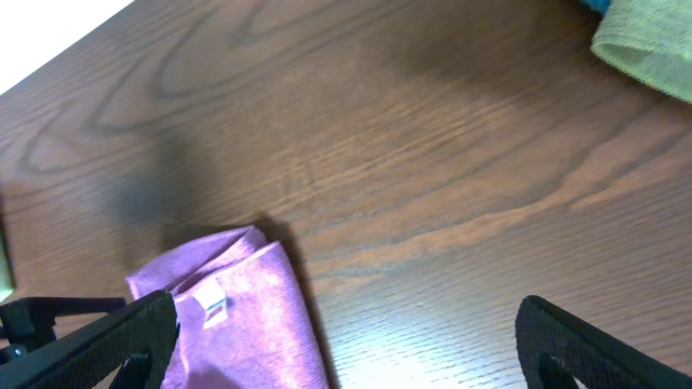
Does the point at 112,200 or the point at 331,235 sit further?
the point at 112,200

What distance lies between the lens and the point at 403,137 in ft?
0.892

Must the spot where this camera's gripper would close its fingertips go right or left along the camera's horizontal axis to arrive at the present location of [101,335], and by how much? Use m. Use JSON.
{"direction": "left", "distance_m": 0.047}

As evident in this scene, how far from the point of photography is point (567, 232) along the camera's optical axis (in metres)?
0.234

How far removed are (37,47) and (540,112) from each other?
51.5 centimetres

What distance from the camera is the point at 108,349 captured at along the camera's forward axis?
0.070 metres

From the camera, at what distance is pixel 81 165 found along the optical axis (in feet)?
1.229

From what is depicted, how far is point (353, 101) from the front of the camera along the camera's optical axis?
286 mm

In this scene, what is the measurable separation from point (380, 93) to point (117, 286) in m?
0.317

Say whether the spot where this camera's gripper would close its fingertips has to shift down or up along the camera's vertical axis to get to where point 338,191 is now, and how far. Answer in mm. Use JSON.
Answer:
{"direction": "up", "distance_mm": 36}

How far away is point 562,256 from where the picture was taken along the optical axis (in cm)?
23.4

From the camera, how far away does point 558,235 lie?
0.773 feet

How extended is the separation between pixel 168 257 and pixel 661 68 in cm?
38.8

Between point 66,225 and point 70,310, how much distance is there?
0.726 feet

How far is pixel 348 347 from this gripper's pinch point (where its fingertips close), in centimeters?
20.0

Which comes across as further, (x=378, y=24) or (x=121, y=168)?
(x=121, y=168)

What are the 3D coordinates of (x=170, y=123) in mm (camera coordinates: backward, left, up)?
(-342, 169, 68)

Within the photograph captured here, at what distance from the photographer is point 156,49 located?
13.90 inches

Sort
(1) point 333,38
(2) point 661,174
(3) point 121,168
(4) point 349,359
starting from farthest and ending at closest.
(3) point 121,168 > (1) point 333,38 > (4) point 349,359 > (2) point 661,174

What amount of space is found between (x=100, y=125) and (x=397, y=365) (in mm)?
376

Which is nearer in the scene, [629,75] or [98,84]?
[629,75]

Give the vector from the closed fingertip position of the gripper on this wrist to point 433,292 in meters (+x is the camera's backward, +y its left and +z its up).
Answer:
(-0.163, -0.067, -0.038)

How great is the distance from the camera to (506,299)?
0.243 meters

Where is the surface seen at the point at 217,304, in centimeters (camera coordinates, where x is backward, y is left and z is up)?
(-28.3, 10.1, -9.0)

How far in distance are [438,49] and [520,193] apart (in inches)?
4.90

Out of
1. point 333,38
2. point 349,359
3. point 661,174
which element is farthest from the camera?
point 333,38

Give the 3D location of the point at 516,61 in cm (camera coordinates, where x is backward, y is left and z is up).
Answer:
(-25.0, -12.5, 9.5)
